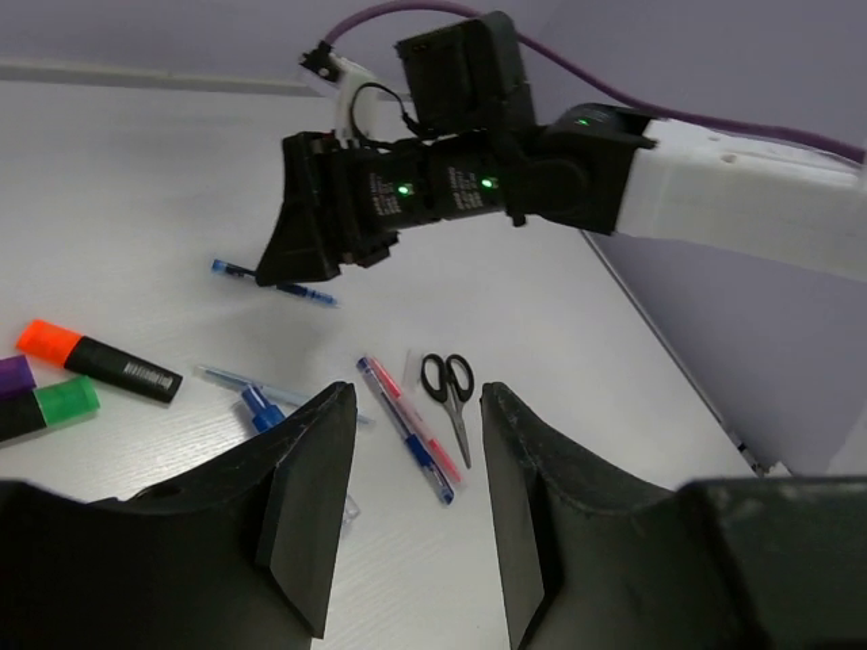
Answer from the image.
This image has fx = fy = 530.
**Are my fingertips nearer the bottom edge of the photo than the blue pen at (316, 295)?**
yes

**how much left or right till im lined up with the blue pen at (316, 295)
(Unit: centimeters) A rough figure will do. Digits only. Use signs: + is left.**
11

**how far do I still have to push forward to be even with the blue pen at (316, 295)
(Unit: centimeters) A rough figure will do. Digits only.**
26

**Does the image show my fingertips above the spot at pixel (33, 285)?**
no

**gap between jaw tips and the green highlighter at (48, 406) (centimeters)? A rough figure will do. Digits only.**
31

